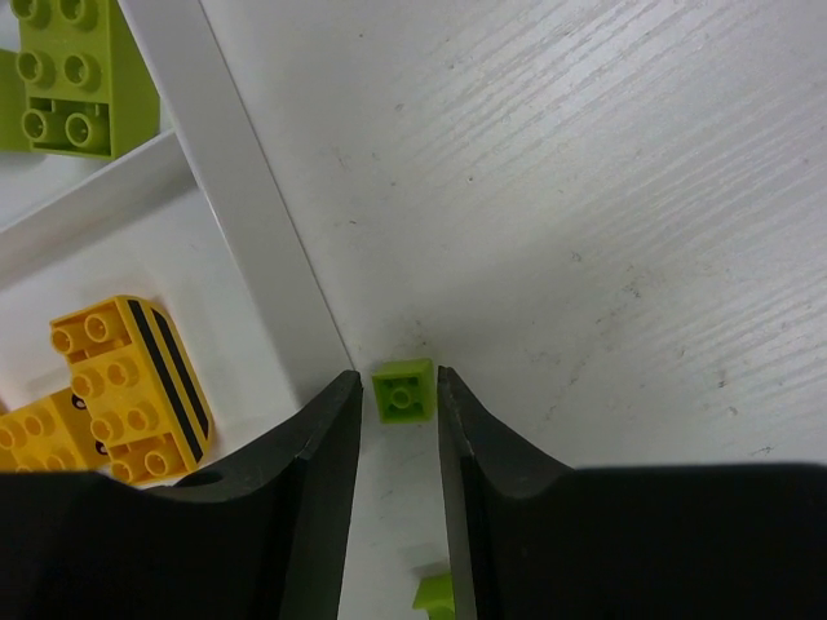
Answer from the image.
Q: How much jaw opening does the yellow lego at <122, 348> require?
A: ~1.4in
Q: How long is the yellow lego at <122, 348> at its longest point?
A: ~2.4in
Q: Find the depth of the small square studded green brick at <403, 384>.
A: ~6.0in
